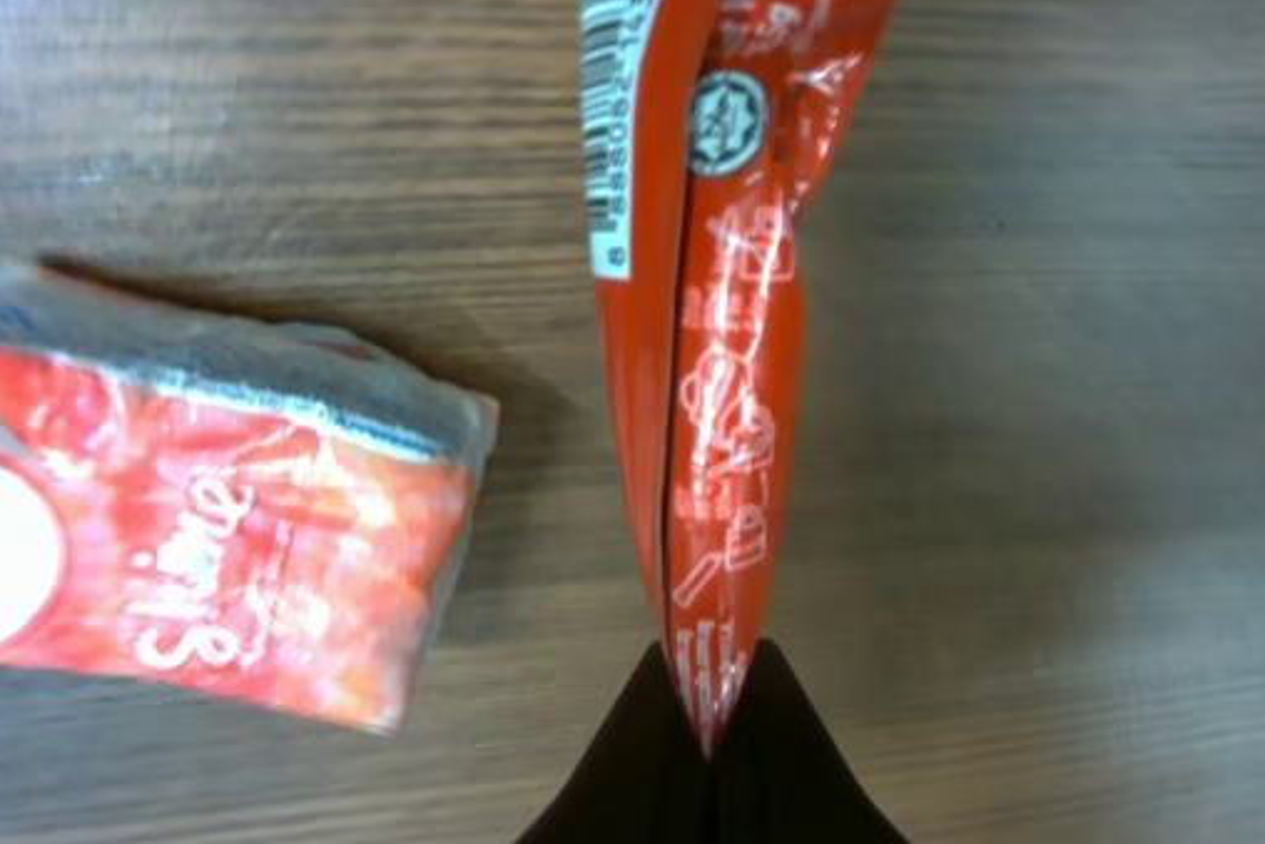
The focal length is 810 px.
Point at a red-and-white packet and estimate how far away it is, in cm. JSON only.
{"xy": [197, 471], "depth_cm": 11.0}
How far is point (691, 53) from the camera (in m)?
0.06
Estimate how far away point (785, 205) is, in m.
0.06
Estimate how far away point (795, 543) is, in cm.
15.8
